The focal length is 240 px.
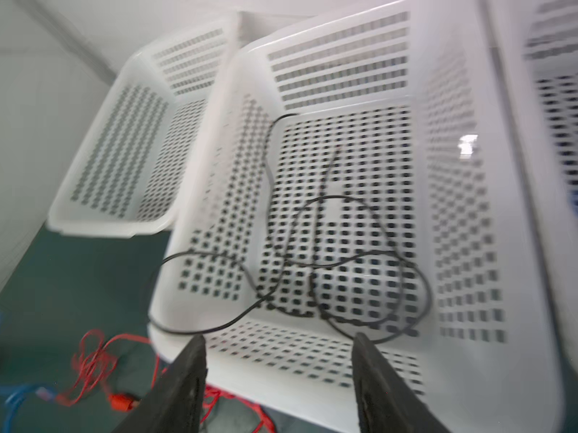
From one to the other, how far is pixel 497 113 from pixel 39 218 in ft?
2.792

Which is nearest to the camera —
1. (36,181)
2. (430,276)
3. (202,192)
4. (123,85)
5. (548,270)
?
(548,270)

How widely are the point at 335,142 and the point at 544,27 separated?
219 millimetres

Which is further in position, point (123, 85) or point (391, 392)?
point (123, 85)

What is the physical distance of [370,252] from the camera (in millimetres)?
256

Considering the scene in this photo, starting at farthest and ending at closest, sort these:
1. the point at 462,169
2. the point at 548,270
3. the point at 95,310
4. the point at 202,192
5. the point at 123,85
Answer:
the point at 123,85 → the point at 95,310 → the point at 202,192 → the point at 462,169 → the point at 548,270

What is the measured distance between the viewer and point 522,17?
23.5 centimetres

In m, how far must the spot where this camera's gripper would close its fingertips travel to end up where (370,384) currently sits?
0.035

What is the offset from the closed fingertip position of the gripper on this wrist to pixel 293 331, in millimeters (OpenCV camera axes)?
(10, 60, 152)

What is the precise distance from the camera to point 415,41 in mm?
266

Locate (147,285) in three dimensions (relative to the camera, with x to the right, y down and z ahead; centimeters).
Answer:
(-21.5, 9.9, 36.4)

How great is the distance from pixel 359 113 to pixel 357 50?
0.234ft

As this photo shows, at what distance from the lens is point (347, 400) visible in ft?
0.465

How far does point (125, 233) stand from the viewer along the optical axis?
10.47 inches

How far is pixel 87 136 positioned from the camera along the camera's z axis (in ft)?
1.266

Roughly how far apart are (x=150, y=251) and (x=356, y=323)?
32.8 cm

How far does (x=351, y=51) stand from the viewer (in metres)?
0.290

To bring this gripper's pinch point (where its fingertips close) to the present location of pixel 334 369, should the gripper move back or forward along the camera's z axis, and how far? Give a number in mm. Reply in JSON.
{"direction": "forward", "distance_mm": 81}

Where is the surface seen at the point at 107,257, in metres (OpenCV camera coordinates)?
(-0.326, 0.068, 0.422)

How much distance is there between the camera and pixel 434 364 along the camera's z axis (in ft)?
0.613

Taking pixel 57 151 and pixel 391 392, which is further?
pixel 57 151

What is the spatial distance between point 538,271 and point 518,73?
12.9 centimetres

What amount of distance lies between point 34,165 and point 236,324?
25.82 inches

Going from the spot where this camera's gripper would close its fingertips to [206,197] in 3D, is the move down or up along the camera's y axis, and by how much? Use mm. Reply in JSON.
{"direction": "up", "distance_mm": 67}

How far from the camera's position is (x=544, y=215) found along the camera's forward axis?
0.449ft

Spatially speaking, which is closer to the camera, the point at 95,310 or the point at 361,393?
the point at 361,393

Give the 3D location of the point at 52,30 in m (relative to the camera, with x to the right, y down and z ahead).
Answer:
(-0.548, -0.403, 0.524)
